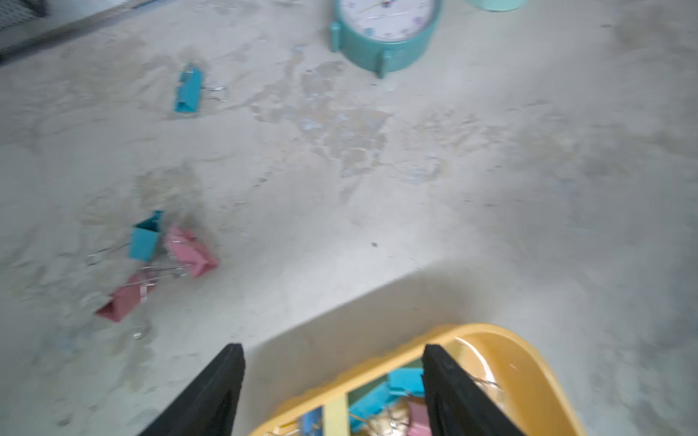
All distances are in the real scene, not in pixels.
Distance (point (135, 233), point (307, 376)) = 205mm
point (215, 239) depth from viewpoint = 258mm
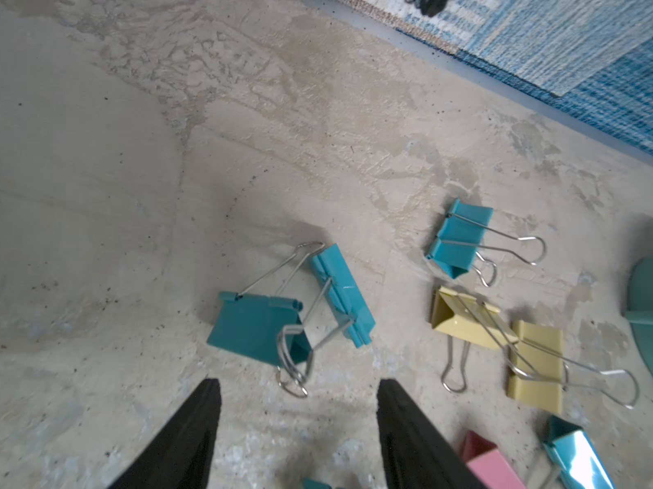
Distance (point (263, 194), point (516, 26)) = 264mm
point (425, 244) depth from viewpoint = 201mm
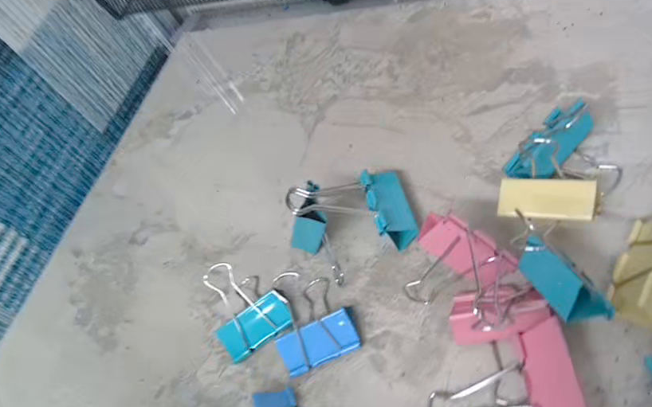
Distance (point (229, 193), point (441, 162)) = 186mm
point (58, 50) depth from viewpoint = 610mm
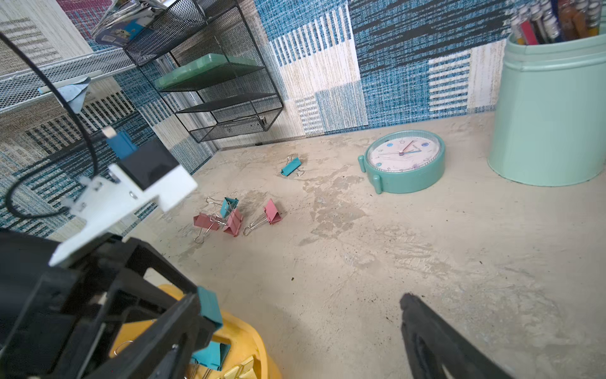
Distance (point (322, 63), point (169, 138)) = 596mm
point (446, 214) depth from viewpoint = 293mm
